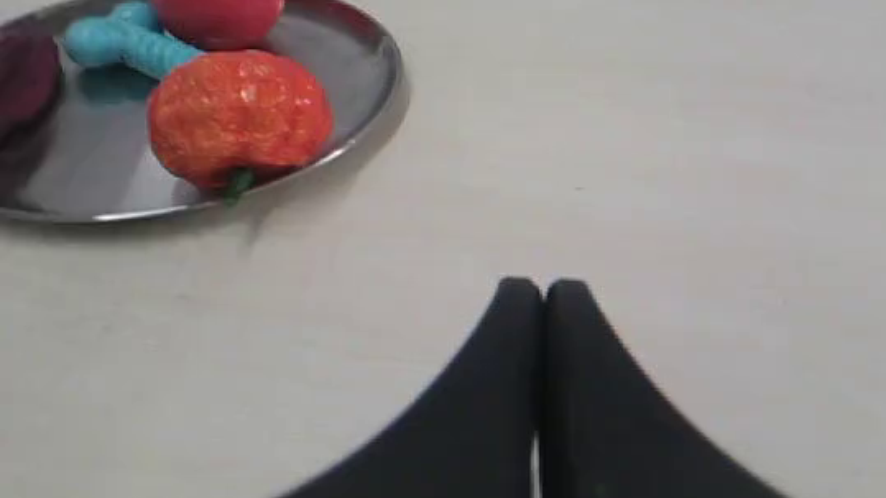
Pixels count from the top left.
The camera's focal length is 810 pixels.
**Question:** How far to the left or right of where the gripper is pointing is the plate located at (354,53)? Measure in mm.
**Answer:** Left by 106mm.

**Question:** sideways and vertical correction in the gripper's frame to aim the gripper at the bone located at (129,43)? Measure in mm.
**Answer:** Left by 229mm; down by 43mm.

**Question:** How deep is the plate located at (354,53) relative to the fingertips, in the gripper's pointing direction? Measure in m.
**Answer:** ~0.407m.

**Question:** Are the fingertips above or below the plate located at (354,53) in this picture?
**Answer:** Below.

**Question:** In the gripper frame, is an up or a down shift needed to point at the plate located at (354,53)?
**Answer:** Down.

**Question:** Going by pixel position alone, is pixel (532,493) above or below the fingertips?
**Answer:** Below.

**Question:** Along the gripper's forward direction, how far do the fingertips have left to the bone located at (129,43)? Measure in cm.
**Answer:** ~36.9cm.

